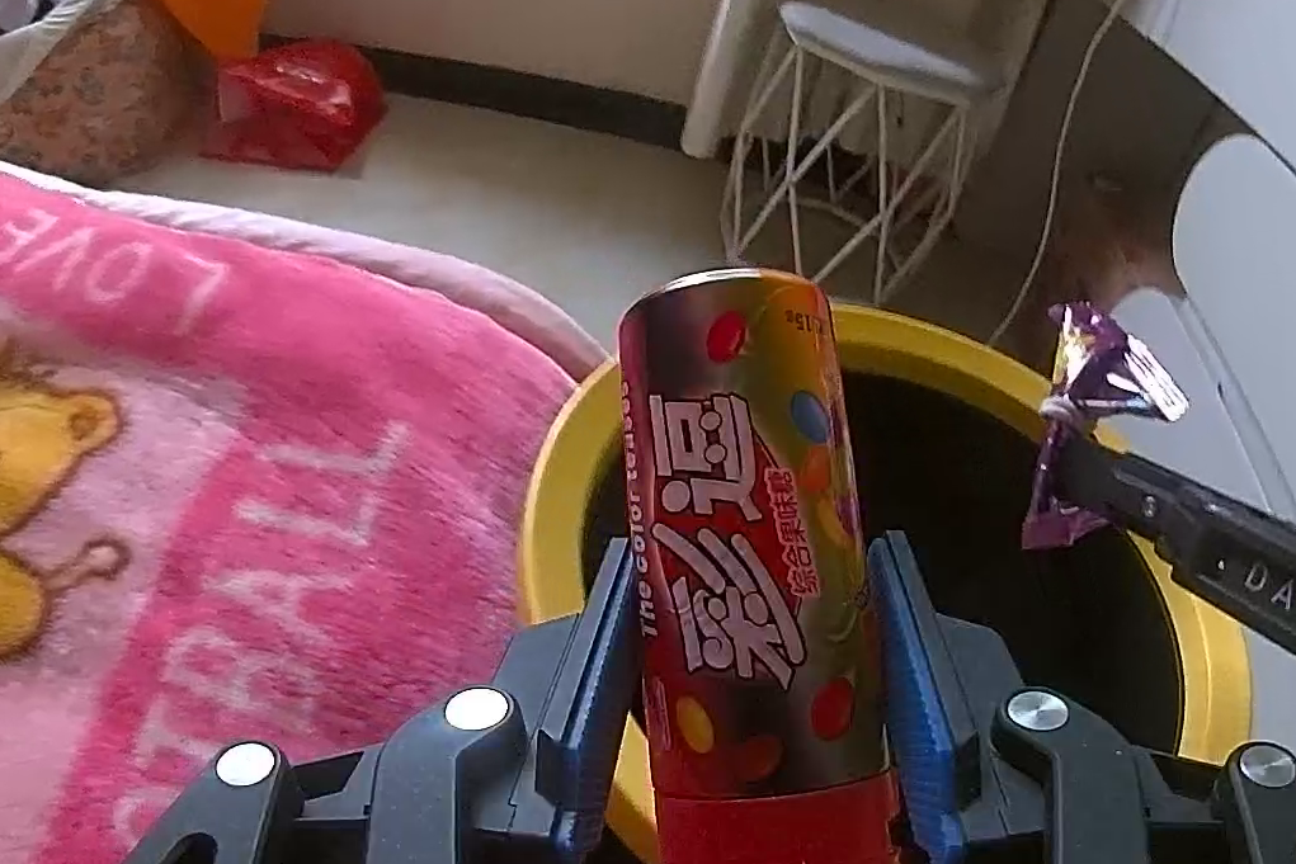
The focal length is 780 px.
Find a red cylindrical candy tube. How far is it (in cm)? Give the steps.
Position in the image: (760, 576)
Edges: (641, 602), (867, 577)
Span in pixels = √((867 − 641)² + (602 − 577)²) = 227 px
True span ≈ 3.1 cm
Depth = focal length × true span ÷ span in pixels = 780 × 3.1 ÷ 227 = 10.7 cm
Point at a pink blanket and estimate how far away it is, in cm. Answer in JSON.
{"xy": [151, 538], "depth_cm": 19.6}
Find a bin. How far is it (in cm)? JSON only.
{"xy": [570, 462], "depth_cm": 23.4}
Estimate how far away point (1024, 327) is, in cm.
124.4
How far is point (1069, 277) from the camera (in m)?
1.10
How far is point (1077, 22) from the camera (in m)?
1.15
